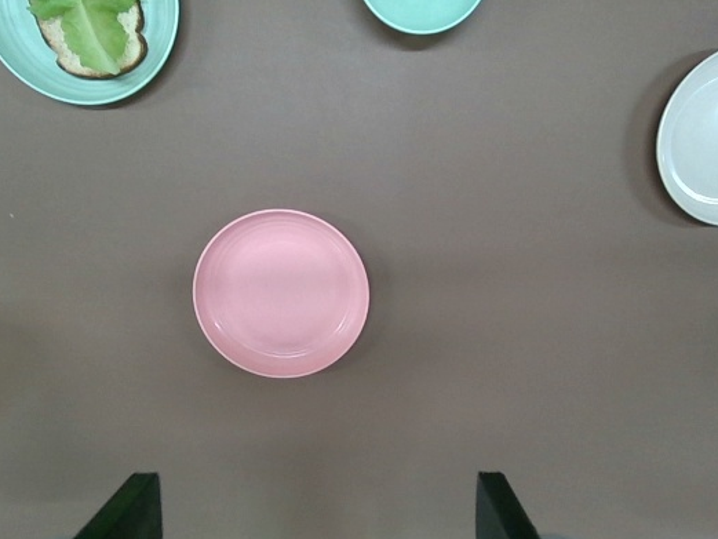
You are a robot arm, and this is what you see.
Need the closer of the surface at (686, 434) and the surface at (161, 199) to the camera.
The surface at (161, 199).
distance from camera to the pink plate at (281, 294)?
0.625 m.
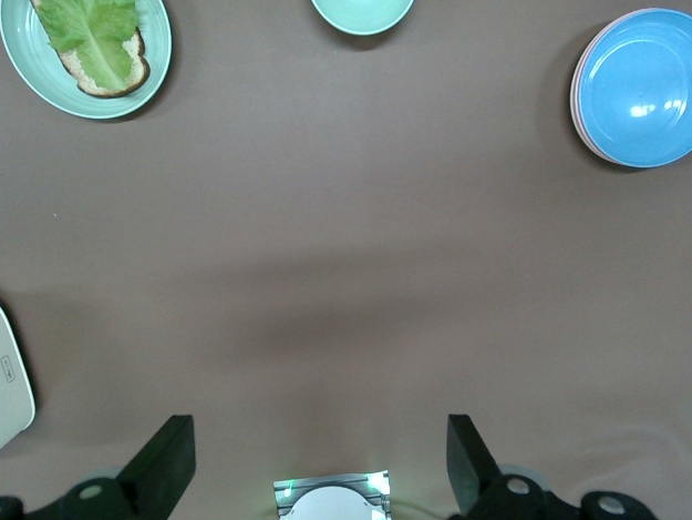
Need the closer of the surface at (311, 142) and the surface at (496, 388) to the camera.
The surface at (311, 142).
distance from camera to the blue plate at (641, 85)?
0.579 m.
